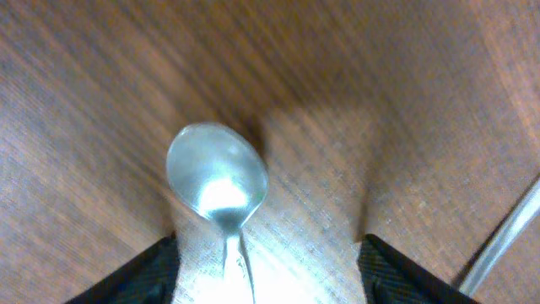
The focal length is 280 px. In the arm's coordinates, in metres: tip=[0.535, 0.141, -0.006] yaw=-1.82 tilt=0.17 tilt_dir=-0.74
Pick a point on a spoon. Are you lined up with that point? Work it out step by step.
Spoon: pixel (216, 170)
Going straight down, the gripper lands at: (267, 243)
Error right in the image: about -0.015 m
Error up in the image: about 0.031 m
Image right, in the arm's axes = (cos(yaw), sin(yaw)) = (cos(-1.82), sin(-1.82)) = (-0.247, -0.969)
Image up, in the arm's axes = (-sin(yaw), cos(yaw)) = (0.969, -0.247)
Move = error right * image right + error up * image up = -0.015 * (-0.247, -0.969) + 0.031 * (0.969, -0.247) = (0.034, 0.007) m
Goal = tip + move = (0.535, 0.141) + (0.034, 0.007) = (0.569, 0.148) m
Length of the move = sqrt(0.034^2 + 0.007^2) = 0.035 m
Lined up (within 0.02 m)? 0.035 >= 0.02, so no
